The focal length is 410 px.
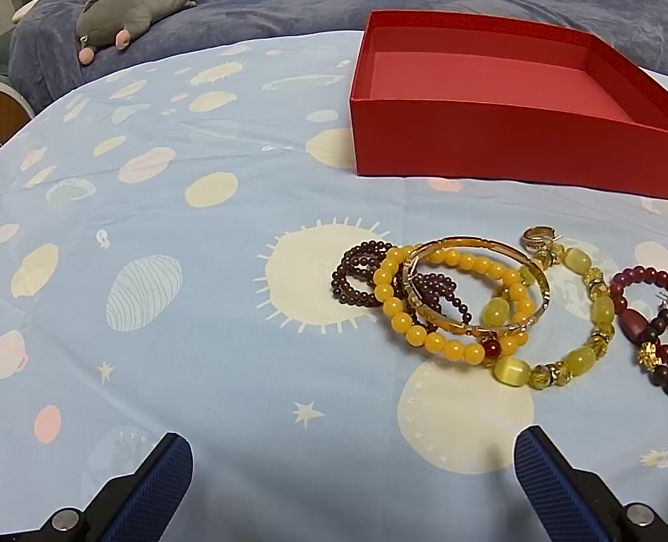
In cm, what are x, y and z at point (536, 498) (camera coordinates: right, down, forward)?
(5.5, 6.0, 8.6)

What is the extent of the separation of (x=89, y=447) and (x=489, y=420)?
0.16 m

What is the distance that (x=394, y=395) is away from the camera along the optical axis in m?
0.14

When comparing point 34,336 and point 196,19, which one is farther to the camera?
point 196,19

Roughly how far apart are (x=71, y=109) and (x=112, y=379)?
0.49m

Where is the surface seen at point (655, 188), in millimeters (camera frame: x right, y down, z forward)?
(202, -59, 195)

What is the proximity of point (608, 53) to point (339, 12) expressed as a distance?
2.230 ft

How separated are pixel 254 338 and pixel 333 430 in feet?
0.17

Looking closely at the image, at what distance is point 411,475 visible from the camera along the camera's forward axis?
0.391 feet

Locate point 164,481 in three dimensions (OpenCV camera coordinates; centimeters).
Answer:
(-4.7, 5.5, 9.1)

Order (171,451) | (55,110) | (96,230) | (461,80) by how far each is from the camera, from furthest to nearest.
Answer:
(55,110) → (461,80) → (96,230) → (171,451)

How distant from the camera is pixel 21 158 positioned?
0.37 m

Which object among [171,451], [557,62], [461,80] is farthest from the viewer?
[557,62]

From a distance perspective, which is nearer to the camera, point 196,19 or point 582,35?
point 582,35

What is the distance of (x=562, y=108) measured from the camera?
28.1cm

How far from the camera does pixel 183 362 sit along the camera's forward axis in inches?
6.26

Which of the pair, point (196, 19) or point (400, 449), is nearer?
point (400, 449)

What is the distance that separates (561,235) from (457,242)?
0.06m

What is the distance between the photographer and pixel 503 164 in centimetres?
20.7

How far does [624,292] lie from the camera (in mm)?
158

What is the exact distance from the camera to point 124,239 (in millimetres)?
221

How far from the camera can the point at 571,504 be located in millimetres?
68

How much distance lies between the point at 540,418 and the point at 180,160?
0.27 meters
